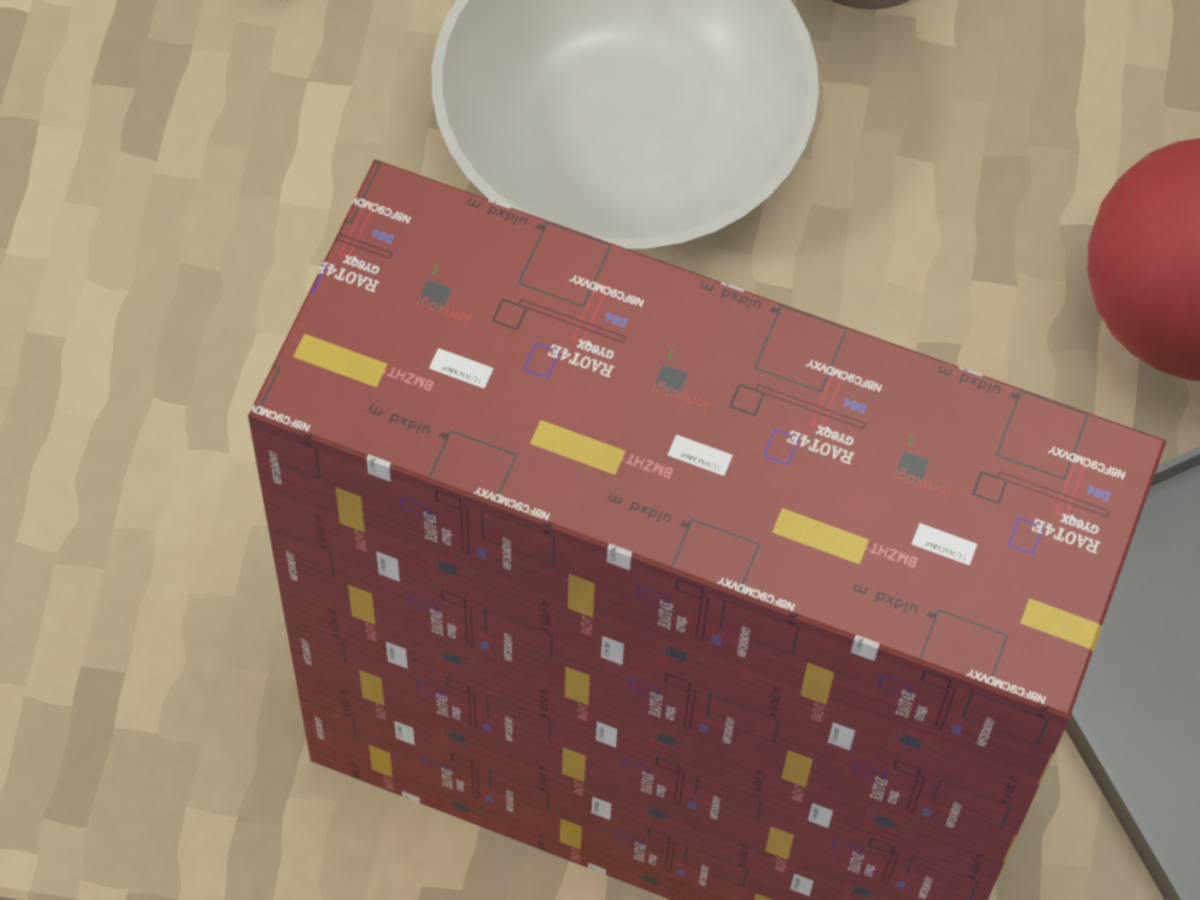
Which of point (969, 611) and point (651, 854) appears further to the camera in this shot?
point (651, 854)

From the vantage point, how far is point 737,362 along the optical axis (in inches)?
25.10

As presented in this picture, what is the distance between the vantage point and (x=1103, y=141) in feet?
2.97

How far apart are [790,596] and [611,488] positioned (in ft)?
0.14

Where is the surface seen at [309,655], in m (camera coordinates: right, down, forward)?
(-0.069, 0.049, 0.745)

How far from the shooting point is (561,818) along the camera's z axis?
779 mm

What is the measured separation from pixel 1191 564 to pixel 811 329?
0.24m

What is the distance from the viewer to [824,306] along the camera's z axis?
34.61 inches

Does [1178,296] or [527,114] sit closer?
[1178,296]

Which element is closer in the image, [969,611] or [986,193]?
[969,611]

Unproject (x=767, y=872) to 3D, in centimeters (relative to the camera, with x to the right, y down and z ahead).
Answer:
(4.0, 10.2, 75.5)

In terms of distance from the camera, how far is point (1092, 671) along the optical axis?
2.725 feet

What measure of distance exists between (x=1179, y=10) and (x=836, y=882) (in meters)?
0.32

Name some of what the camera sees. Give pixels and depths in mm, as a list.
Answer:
- box (675, 561): 618 mm

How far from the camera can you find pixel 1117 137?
90.5 cm

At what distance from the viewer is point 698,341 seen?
0.64m

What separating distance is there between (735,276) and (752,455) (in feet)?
0.85

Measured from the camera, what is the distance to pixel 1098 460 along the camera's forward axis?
630 mm
